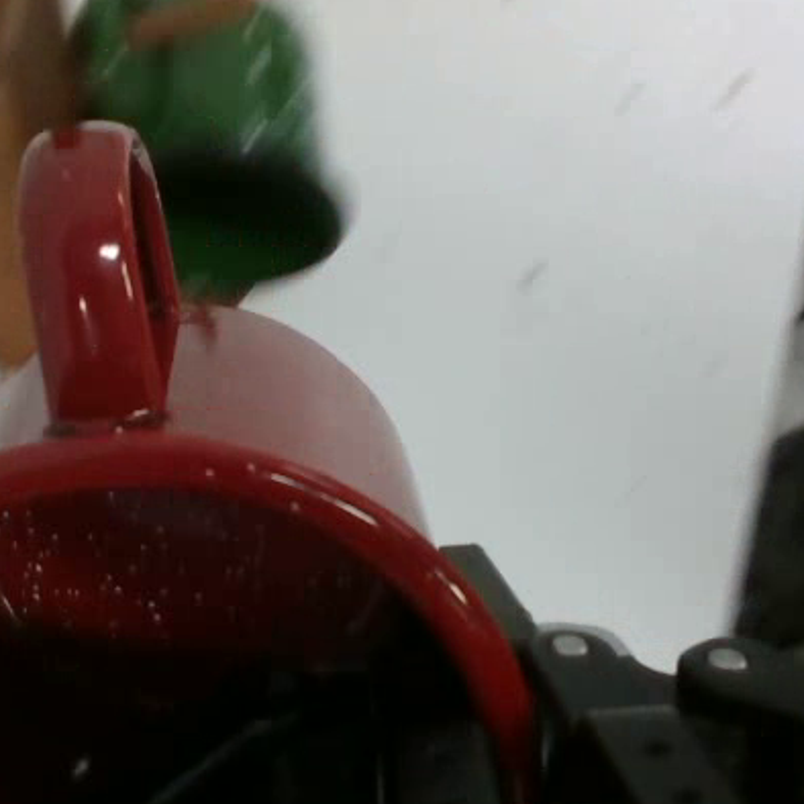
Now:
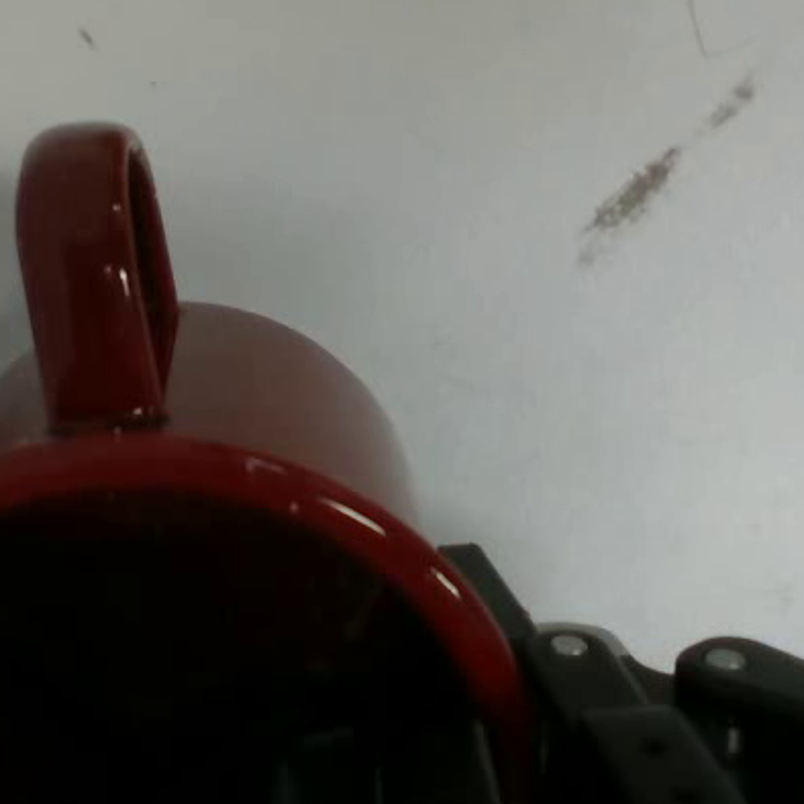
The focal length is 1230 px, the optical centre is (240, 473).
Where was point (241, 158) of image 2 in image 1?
out of view
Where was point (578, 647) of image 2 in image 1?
on the gripper
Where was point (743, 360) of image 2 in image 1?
hidden
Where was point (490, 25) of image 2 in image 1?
hidden
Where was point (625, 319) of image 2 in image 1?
hidden
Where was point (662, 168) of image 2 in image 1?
hidden
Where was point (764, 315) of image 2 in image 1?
hidden
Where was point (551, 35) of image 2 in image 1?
hidden
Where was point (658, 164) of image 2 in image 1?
hidden
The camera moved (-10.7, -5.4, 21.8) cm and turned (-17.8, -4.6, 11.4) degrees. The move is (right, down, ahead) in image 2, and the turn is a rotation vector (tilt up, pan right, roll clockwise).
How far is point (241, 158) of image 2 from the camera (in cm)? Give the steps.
In image 1: out of view, so can't triangulate
Depth by eye ~ 25.1 cm
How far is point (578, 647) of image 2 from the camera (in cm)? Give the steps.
In image 1: it moves with the camera, so can't triangulate
Depth by eye ~ 14.9 cm
